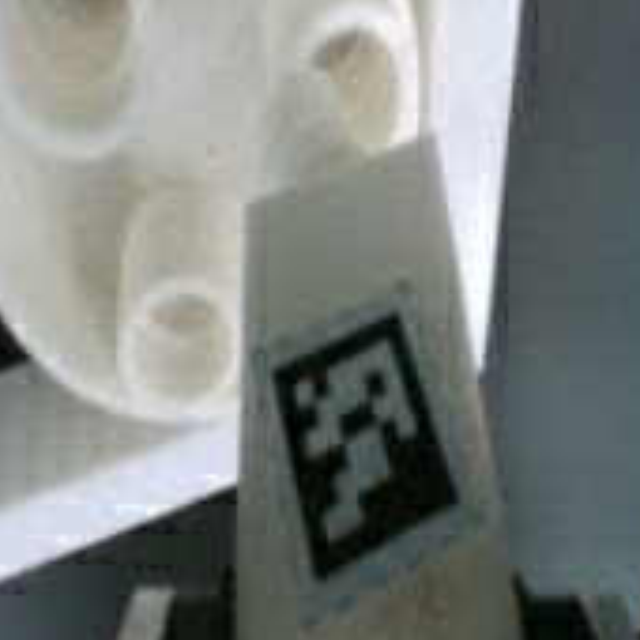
What's the range from the camera to the seat disc at (x=171, y=129), in metres?
0.152 m

how much behind pixel (x=506, y=178) is pixel (x=585, y=348)
I need it in metres.
0.052 m

Work out how far pixel (x=480, y=171) is from the camera's viewpoint. I need it in metres.
0.150 m

